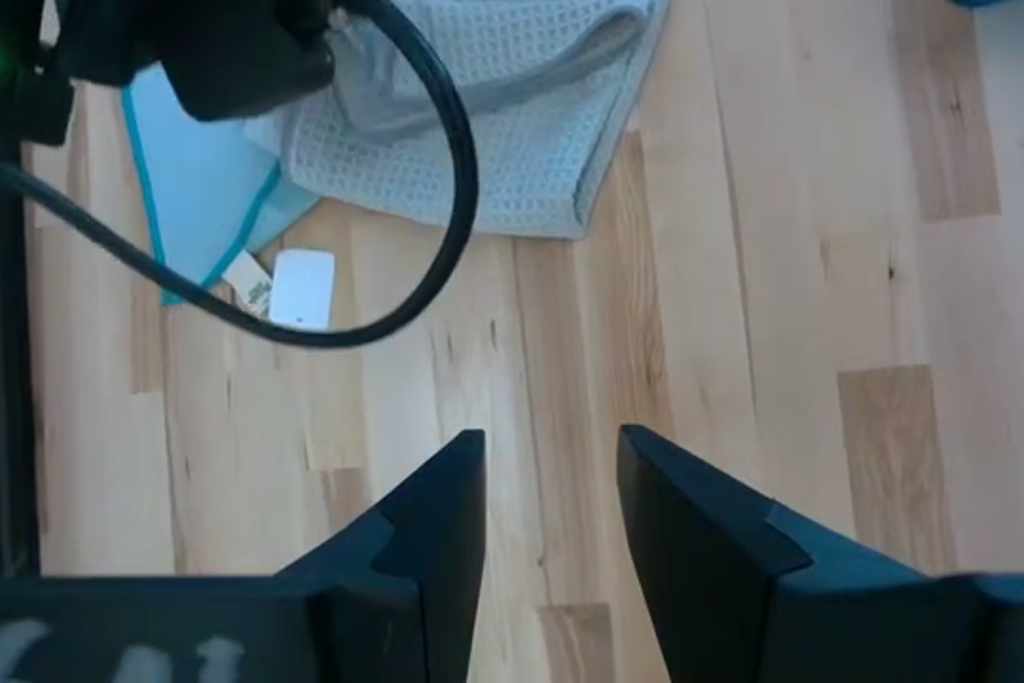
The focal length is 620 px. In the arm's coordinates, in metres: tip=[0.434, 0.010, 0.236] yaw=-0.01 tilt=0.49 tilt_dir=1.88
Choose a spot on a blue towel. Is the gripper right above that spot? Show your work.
Blue towel: at (222, 198)
Where the gripper would land: (582, 431)
Gap right in the picture ≈ -0.219 m
Gap up in the picture ≈ 0.145 m
Picture right, in the arm's axes = (cos(yaw), sin(yaw)) = (cos(-0.01), sin(-0.01)) = (1.000, -0.010)
Picture up, in the arm's axes = (-sin(yaw), cos(yaw)) = (0.010, 1.000)
Move = gap right * picture right + gap up * picture up = -0.219 * (1.000, -0.010) + 0.145 * (0.010, 1.000) = (-0.218, 0.147) m
Goal = tip + move = (0.434, 0.010) + (-0.218, 0.147) = (0.216, 0.157) m
Length of the move = sqrt((-0.218)^2 + 0.147^2) = 0.263 m
Lined up (within 0.02 m)? 0.263 >= 0.02, so no
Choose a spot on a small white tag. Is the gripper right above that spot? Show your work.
Small white tag: at (302, 287)
Where the gripper would land: (582, 431)
Gap right in the picture ≈ -0.166 m
Gap up in the picture ≈ 0.086 m
Picture right, in the arm's axes = (cos(yaw), sin(yaw)) = (cos(-0.01), sin(-0.01)) = (1.000, -0.010)
Picture up, in the arm's axes = (-sin(yaw), cos(yaw)) = (0.010, 1.000)
Move = gap right * picture right + gap up * picture up = -0.166 * (1.000, -0.010) + 0.086 * (0.010, 1.000) = (-0.165, 0.088) m
Goal = tip + move = (0.434, 0.010) + (-0.165, 0.088) = (0.269, 0.098) m
Length of the move = sqrt((-0.165)^2 + 0.088^2) = 0.187 m
Lined up (within 0.02 m)? 0.187 >= 0.02, so no
